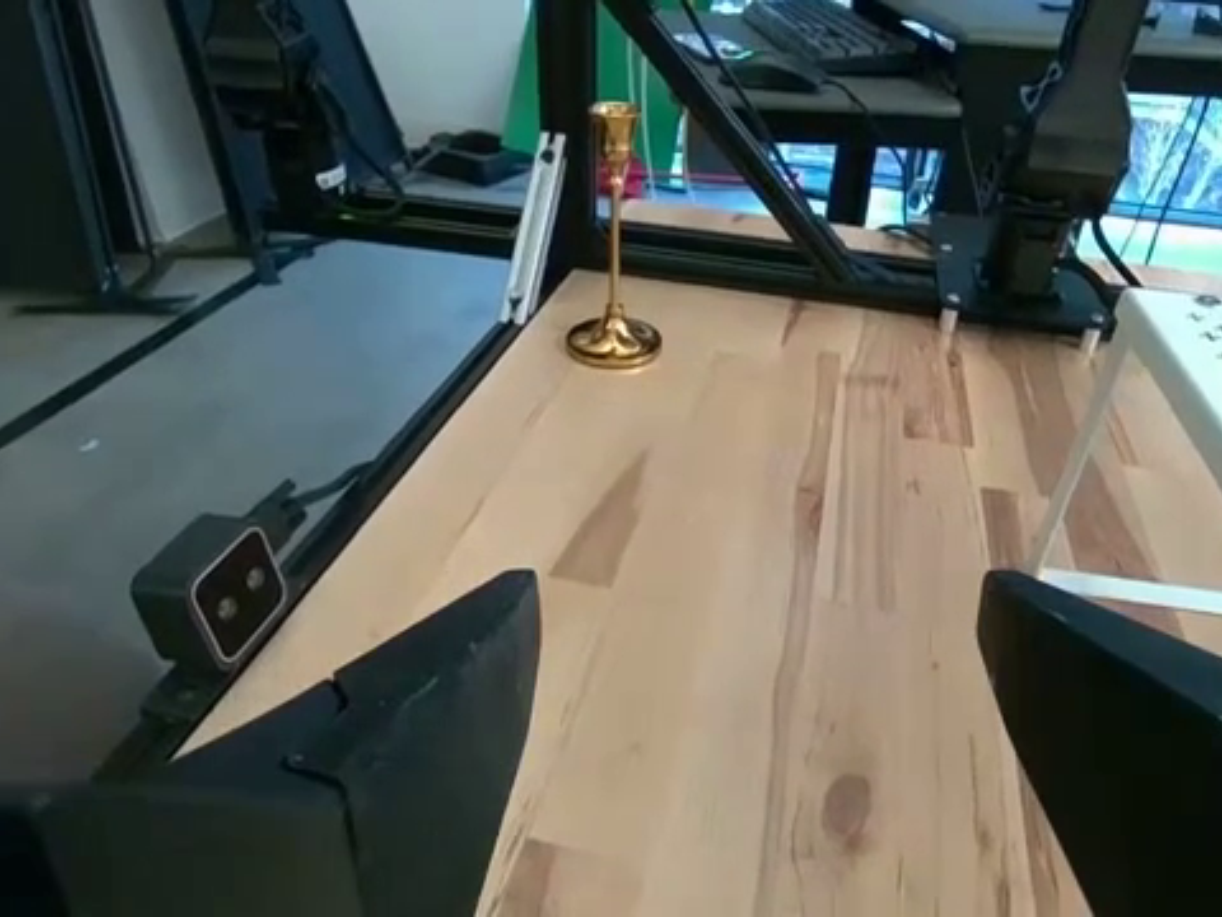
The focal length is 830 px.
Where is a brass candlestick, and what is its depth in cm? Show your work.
Location: (612, 342)
Edge pixels: (613, 103), (613, 368)
Size in pixels = 368 - 103 = 265 px
True size ≈ 16.6 cm
Depth = focal length × true size / size in pixels = 830 × 16.6 / 265 = 52.0 cm
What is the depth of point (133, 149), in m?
2.573
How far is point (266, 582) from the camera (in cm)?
34.4
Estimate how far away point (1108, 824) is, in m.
0.080
